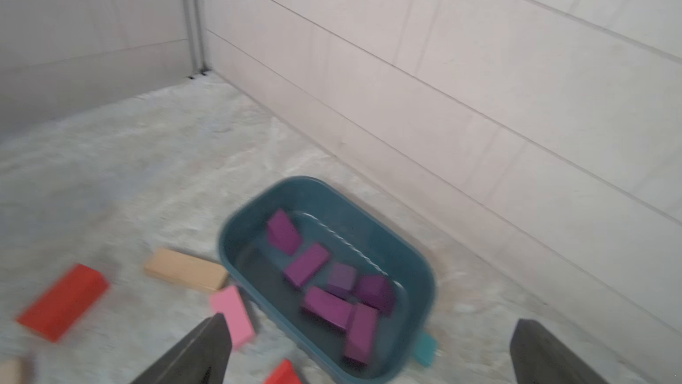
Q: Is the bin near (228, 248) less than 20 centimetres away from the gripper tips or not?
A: No
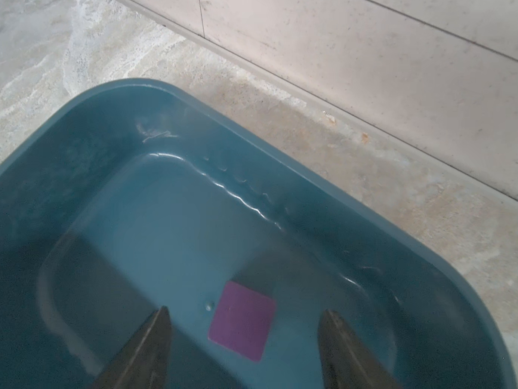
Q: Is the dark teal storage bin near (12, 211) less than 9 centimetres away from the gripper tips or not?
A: No
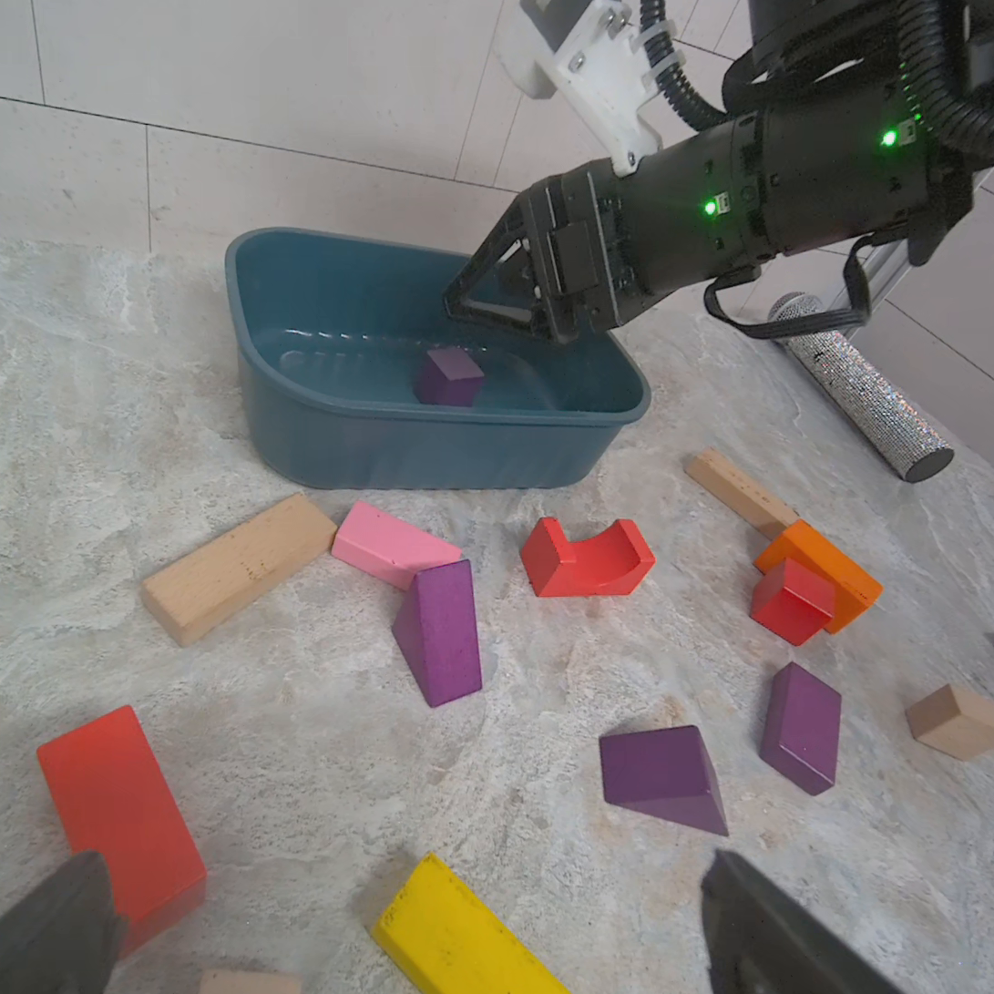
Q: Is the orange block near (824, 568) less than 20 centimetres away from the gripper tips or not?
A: No
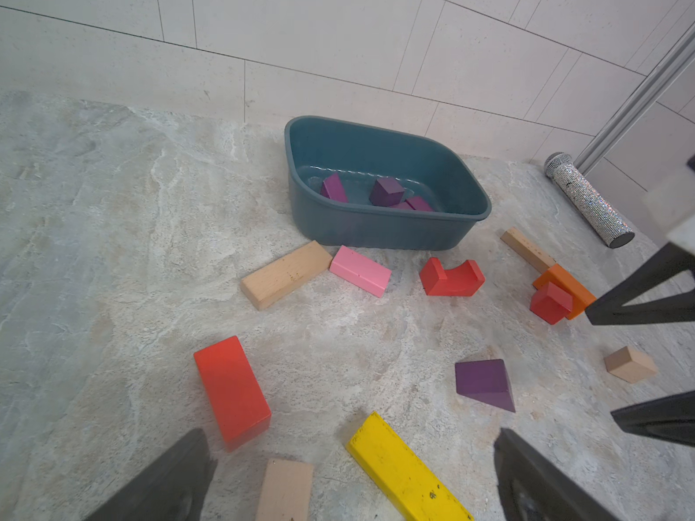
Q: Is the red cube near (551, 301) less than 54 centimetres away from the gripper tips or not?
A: Yes
